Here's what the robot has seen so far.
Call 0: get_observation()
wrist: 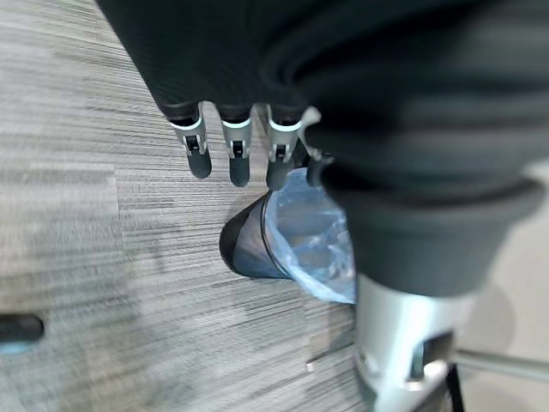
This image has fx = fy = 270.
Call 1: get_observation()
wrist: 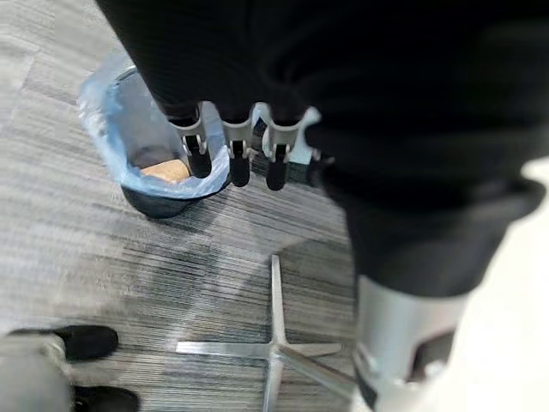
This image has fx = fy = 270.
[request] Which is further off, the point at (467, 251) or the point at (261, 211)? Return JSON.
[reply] {"value": "point at (261, 211)"}
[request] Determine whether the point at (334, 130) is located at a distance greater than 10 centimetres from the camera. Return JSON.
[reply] {"value": false}
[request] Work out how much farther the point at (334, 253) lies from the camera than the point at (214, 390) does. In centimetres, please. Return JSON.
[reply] {"value_cm": 20.6}
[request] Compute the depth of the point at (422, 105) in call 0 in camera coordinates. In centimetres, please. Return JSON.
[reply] {"value_cm": 4.9}
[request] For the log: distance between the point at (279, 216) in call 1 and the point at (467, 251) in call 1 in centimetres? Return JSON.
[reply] {"value_cm": 68.1}
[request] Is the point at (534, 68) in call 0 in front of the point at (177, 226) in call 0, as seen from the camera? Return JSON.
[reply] {"value": true}
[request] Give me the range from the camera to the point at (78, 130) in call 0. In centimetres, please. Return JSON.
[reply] {"value_cm": 55.6}
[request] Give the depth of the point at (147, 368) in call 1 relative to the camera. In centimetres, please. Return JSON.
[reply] {"value_cm": 55.6}
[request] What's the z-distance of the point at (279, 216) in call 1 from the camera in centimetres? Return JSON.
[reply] {"value_cm": 73.8}
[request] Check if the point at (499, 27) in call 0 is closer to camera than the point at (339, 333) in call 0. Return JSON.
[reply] {"value": true}
